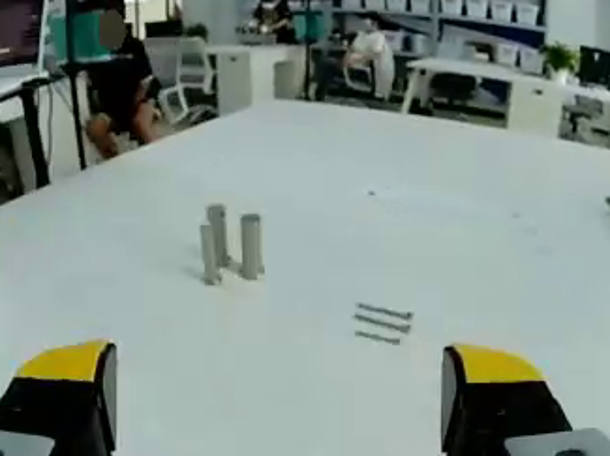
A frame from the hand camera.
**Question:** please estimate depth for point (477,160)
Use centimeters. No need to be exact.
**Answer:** About 75 cm.

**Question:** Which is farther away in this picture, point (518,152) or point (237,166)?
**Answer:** Point (518,152).

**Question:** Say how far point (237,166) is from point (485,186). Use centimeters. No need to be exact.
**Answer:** About 43 cm.

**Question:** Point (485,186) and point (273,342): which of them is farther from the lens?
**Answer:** Point (485,186).

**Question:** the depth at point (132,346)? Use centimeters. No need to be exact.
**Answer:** About 30 cm.

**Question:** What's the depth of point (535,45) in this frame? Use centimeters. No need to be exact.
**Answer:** About 406 cm.

